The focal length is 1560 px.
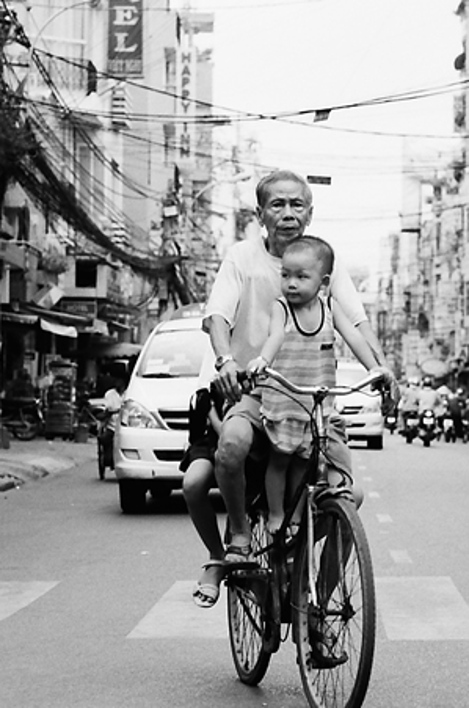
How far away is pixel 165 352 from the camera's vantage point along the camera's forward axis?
16068mm

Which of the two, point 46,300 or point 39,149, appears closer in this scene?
point 39,149

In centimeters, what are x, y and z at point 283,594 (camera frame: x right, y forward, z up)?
(18, 580, -89)

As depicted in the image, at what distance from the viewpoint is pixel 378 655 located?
23.0ft

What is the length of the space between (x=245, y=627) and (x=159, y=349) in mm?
9917

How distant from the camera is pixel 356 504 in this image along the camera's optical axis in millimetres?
5749

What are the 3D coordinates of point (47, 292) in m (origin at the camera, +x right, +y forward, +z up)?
(-4.73, 39.55, 1.55)

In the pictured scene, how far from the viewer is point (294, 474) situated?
592 centimetres

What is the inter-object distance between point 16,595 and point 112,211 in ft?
155

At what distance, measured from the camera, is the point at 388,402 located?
5.87 metres

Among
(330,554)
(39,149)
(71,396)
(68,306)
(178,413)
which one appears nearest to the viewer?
(330,554)

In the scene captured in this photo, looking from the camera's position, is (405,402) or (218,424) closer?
(218,424)

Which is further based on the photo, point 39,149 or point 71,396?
point 71,396

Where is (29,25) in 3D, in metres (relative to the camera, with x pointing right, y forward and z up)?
(-5.59, 42.36, 8.91)

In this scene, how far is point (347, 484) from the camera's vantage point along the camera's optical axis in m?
5.65

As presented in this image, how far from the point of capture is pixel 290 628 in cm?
629

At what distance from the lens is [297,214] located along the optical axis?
20.2ft

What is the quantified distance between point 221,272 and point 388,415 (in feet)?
2.83

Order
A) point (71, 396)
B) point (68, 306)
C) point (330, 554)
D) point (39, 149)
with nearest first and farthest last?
1. point (330, 554)
2. point (39, 149)
3. point (71, 396)
4. point (68, 306)

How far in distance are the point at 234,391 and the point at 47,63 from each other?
1595 inches

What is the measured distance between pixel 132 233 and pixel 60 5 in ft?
45.3

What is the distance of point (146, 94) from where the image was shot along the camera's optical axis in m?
71.9

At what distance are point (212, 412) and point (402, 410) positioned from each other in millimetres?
34672
